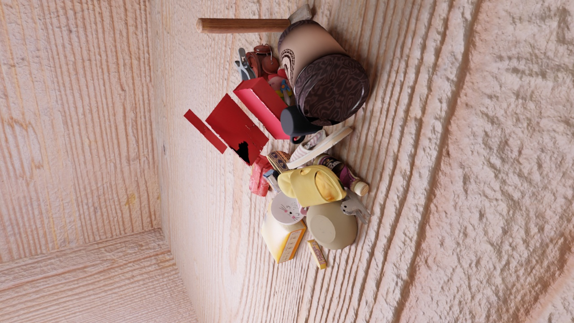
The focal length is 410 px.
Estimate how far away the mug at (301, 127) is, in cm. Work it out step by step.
Edges: (283, 109), (303, 140)
Physical size across the view ≈ 10.3 cm
Size in the image = √((303 − 283)² + (140 − 109)²) = 37 px
Distance = focal length × physical size ÷ size in the image = 410 × 10.3 ÷ 37 = 114.1 cm
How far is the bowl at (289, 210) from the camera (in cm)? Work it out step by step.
Edges: (278, 193), (294, 224)
Physical size across the view ≈ 11.0 cm
Size in the image = √((294 − 278)² + (224 − 193)²) = 35 px
Distance = focal length × physical size ÷ size in the image = 410 × 11.0 ÷ 35 = 128.9 cm
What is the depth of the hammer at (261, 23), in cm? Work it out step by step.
Edges: (197, 30), (312, 16)
Physical size across the view ≈ 30.2 cm
Size in the image = √((312 − 197)² + (30 − 16)²) = 116 px
Distance = focal length × physical size ÷ size in the image = 410 × 30.2 ÷ 116 = 106.7 cm
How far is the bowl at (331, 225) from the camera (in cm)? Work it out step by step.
Edges: (306, 224), (357, 224)
Physical size across the view ≈ 13.7 cm
Size in the image = 357 − 306 = 51 px
Distance = focal length × physical size ÷ size in the image = 410 × 13.7 ÷ 51 = 110.1 cm
